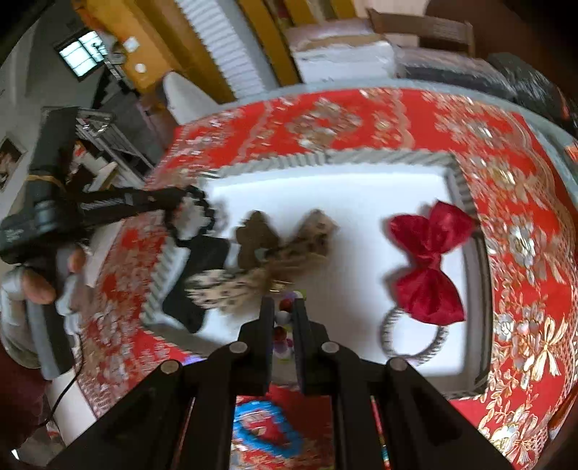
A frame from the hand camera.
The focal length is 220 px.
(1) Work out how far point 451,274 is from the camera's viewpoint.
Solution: Around 6.0 inches
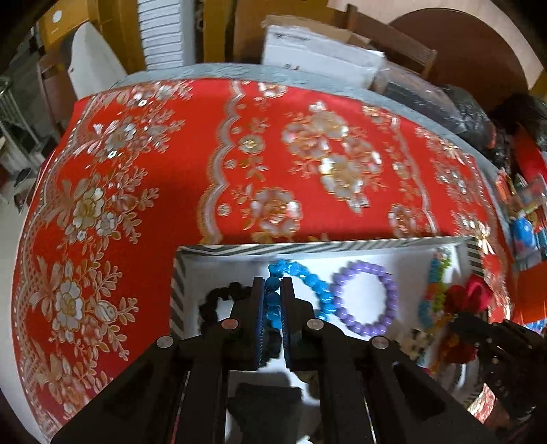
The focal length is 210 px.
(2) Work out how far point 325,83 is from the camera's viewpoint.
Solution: Around 12.1 inches
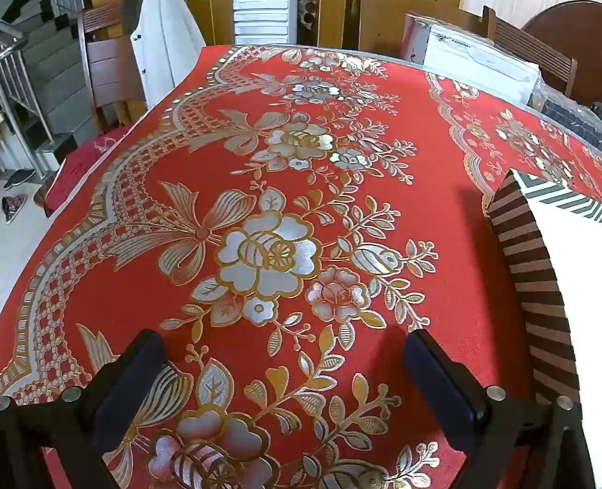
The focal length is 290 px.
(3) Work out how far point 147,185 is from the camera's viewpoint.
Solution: Around 6.7 inches
